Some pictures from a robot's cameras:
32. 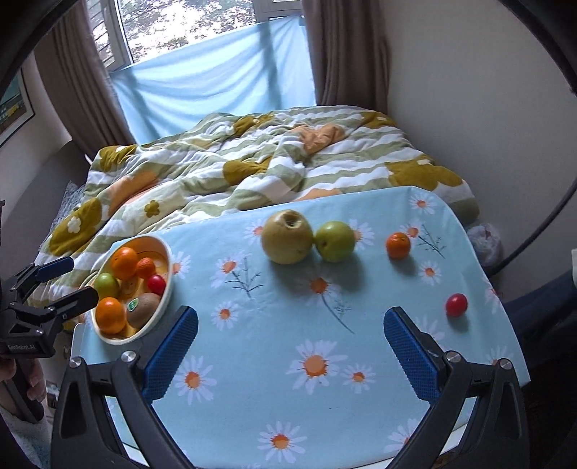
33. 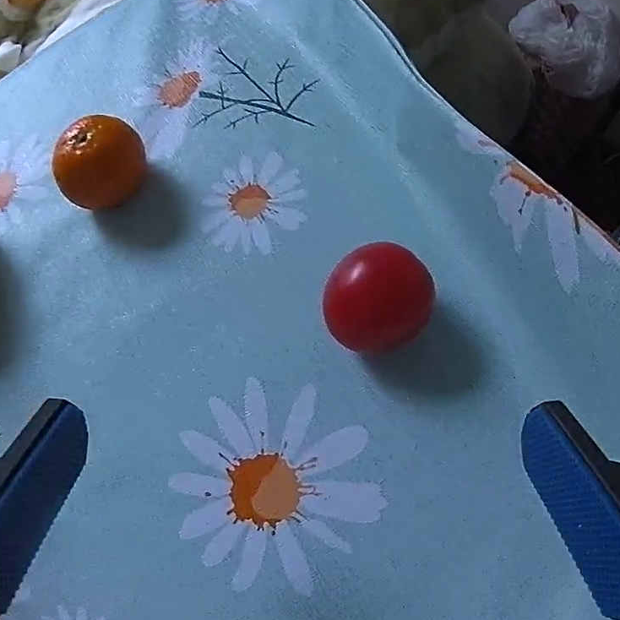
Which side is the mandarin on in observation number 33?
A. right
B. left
B
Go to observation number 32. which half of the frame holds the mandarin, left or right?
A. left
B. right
B
